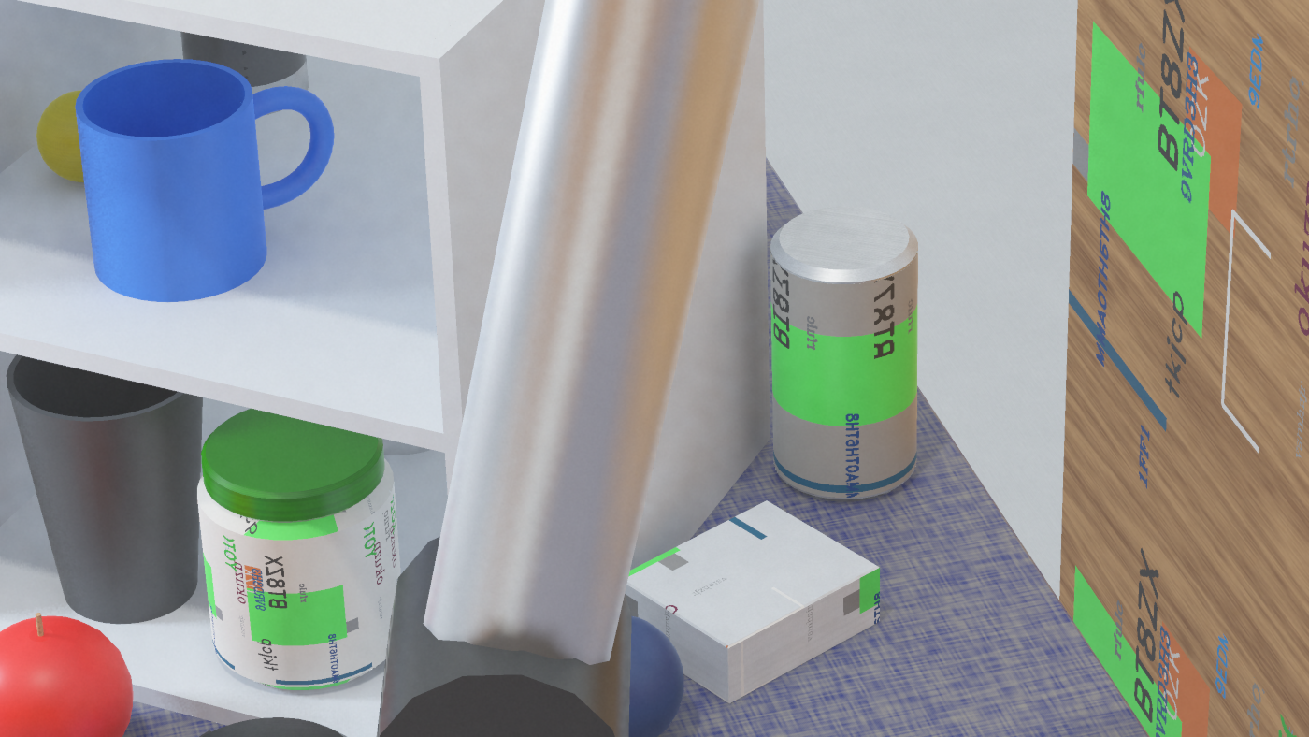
Operator: I'd like the distance from the camera to the jar seen at (297, 549). I need it in feet.
Robot: 5.3
Operator: Between the jar seen at (297, 549) and the box seen at (755, 599), how far is it, in feet?
Robot: 0.7
Operator: Report the depth value at the can seen at (844, 353). I need it in feet.
Robot: 5.7
Operator: Find the distance between the box seen at (755, 599) and the camera. I need it in feet.
Robot: 5.5
Operator: Compare the mug seen at (184, 176) with point (1256, 264): which one is closer to the camera?
Robot: mug seen at (184, 176)
Operator: Pick the farther one: point (713, 351) or point (539, 646).
Robot: point (713, 351)
Operator: Please report the distance between the lens and point (439, 391). I need it in feet.
Robot: 5.1
